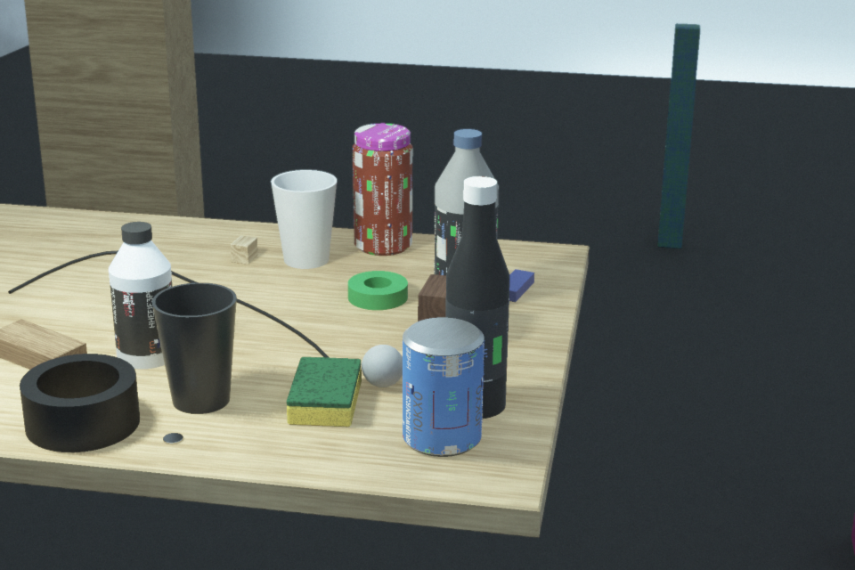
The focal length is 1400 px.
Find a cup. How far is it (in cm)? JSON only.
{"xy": [197, 344], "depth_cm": 130.9}
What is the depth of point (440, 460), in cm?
127.3
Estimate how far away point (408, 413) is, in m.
1.28
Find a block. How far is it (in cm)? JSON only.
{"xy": [519, 283], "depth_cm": 160.5}
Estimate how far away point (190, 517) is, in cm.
280.9
